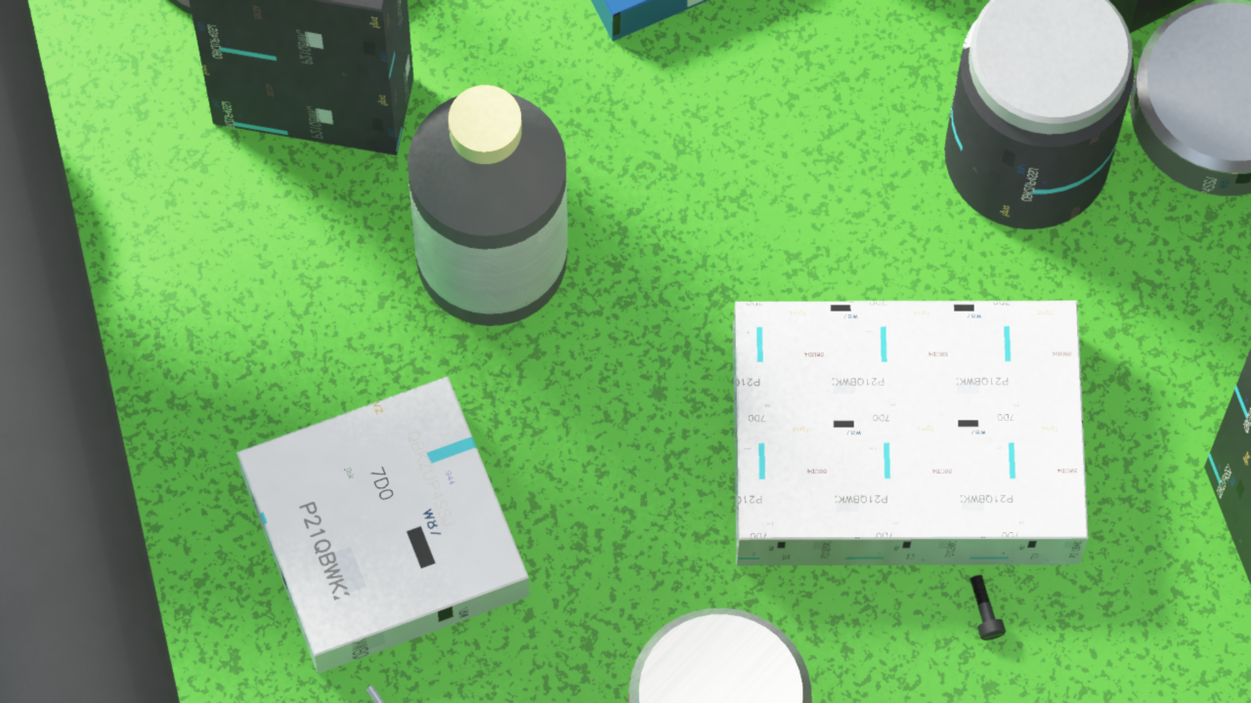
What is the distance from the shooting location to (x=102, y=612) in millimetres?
1597

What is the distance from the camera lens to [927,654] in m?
1.909

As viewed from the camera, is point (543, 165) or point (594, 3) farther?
point (594, 3)

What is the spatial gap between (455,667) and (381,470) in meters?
0.091

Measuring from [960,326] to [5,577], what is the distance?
50.2 cm

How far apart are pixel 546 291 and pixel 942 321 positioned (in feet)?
0.574

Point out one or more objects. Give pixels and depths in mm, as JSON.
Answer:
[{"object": "bolt", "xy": [986, 612], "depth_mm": 1907}, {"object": "box", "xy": [908, 434], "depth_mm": 1906}]

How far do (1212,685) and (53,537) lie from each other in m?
0.557

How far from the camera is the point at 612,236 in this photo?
1.978 meters

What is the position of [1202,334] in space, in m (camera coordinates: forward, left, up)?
(1.964, -0.255, 0.008)

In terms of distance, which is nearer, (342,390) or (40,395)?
(40,395)

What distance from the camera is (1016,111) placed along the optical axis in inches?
73.77

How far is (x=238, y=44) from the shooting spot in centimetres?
190.7

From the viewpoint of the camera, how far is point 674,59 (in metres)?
2.009

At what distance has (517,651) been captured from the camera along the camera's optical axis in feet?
6.261

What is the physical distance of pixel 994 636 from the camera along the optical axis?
6.258 ft

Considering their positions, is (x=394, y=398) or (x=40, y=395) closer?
(x=40, y=395)

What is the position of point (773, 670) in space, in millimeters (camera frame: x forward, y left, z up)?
(1792, -60, -129)
